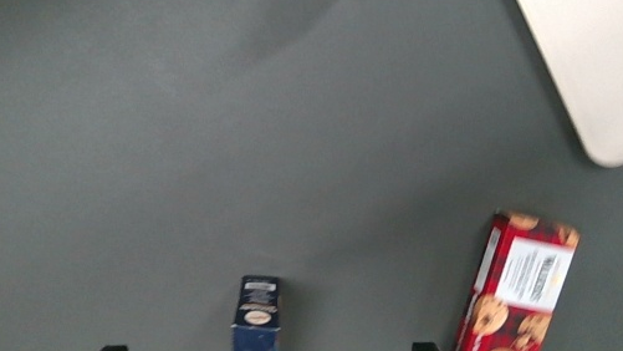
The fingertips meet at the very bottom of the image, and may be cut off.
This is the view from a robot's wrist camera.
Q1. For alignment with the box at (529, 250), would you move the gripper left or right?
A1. right

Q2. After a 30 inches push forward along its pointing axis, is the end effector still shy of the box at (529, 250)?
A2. no

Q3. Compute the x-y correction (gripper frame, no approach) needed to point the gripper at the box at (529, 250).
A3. right by 9.6 inches, down by 2.5 inches

